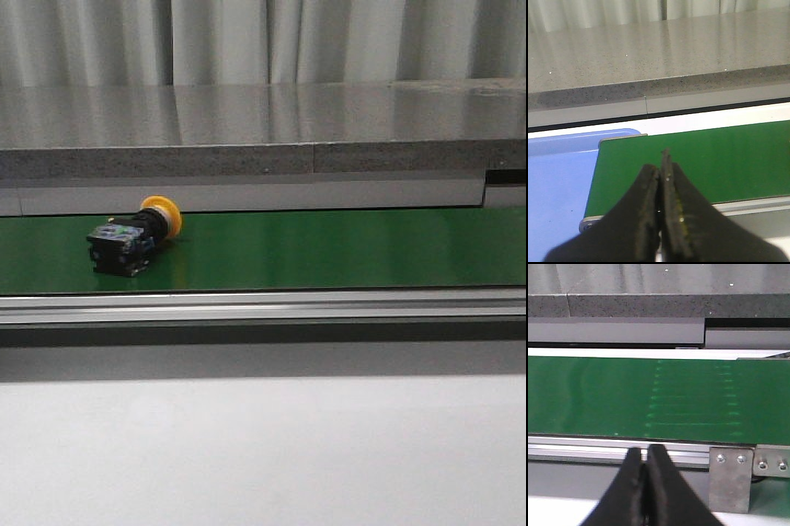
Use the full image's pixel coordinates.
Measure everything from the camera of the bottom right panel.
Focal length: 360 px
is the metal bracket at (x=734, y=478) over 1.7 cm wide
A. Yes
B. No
A
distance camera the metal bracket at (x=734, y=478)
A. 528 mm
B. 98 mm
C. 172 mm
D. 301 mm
D
